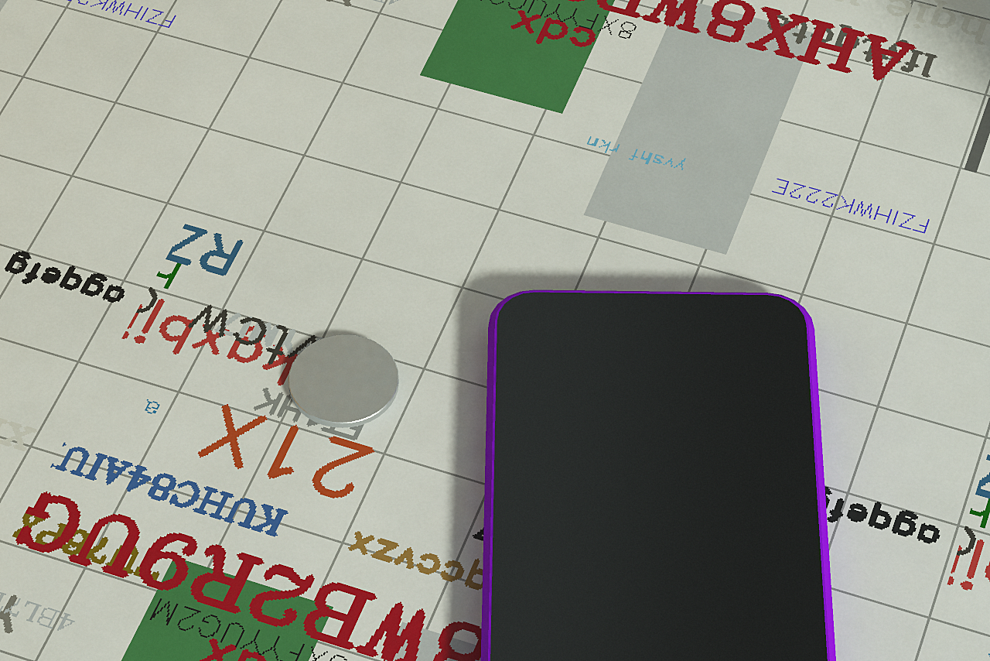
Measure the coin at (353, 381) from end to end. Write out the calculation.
True size ≈ 2.4 cm
Edge pixels: (288, 381), (398, 381)
Size in pixels = 398 − 288 = 110 px
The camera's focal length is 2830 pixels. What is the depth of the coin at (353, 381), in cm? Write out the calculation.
Distance from the camera = focal length × true size ÷ size in pixels = 2830 × 2.4 ÷ 110 = 61.7 cm
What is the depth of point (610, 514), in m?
0.601
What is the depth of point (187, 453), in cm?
62.1
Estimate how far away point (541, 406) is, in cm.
61.8
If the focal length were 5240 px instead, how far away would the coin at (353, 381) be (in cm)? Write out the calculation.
Distance from the camera = focal length × true size ÷ size in pixels = 5240 × 2.4 ÷ 110 = 114.3 cm
